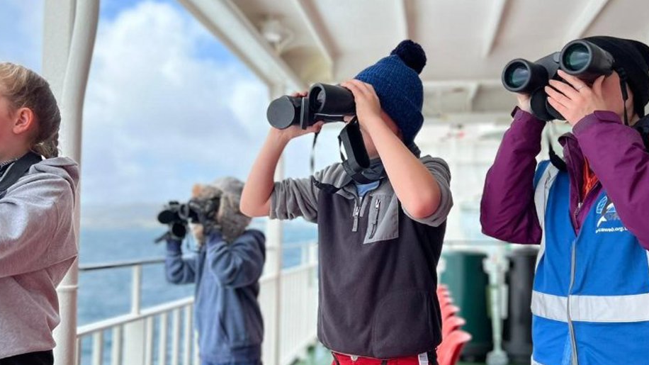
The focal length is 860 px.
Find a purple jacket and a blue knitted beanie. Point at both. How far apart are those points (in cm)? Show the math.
Purple jacket: pixel (624, 180), depth ≈ 158.7 cm
Blue knitted beanie: pixel (400, 86), depth ≈ 188.2 cm
Difference in the image plane ≈ 44.0 cm
Depth difference = 188.2 − 158.7 = 29.5 cm
Distance = √(difference in the image plane² + depth difference²) = √(44.0² + 29.5²) = 53.0 cm
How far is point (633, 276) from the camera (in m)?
1.647
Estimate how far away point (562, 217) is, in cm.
180.0
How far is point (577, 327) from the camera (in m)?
1.692
